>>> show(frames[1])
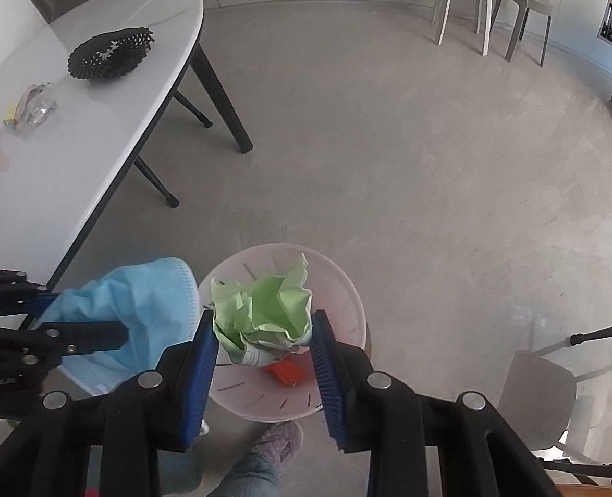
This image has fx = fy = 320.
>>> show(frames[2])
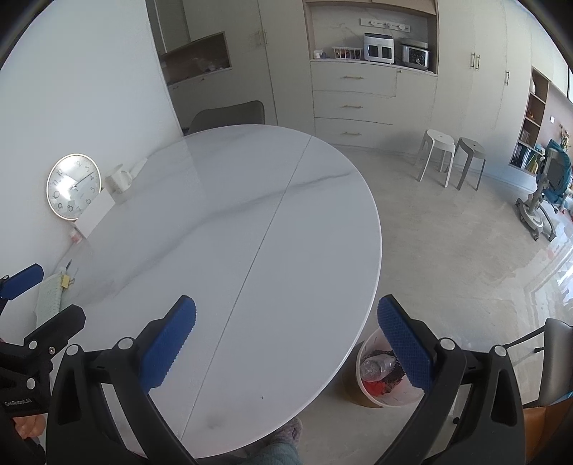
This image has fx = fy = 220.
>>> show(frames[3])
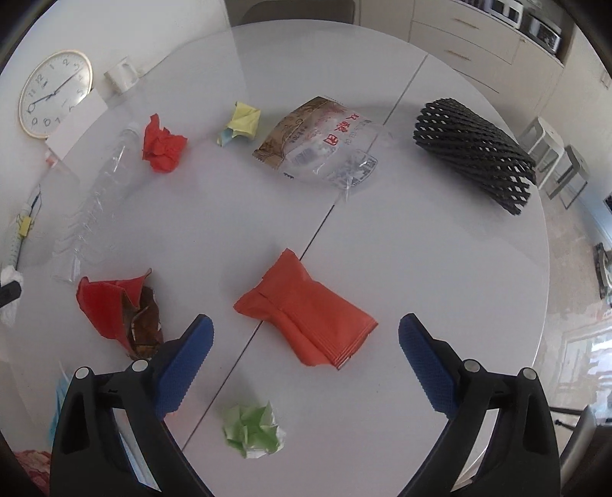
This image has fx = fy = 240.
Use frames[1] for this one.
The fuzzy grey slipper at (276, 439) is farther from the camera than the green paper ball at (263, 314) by 64.9 centimeters.
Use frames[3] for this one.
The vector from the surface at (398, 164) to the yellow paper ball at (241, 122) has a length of 16.2 centimeters.
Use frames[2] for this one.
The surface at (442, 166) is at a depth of 169.4 centimeters.
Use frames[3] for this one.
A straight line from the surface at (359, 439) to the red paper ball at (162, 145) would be 30.4 centimeters long.
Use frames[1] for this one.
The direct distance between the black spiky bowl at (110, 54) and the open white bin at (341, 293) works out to 45.7 centimeters.
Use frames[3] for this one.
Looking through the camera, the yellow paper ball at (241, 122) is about 21.0 centimeters away.
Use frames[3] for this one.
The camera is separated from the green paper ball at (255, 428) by 11.0 centimeters.
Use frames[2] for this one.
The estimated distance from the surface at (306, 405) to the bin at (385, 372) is 46.0 centimeters.
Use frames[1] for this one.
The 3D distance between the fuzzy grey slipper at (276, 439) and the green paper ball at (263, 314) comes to 81.5 centimeters.
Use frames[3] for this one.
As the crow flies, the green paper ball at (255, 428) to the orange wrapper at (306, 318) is 7.8 centimeters.
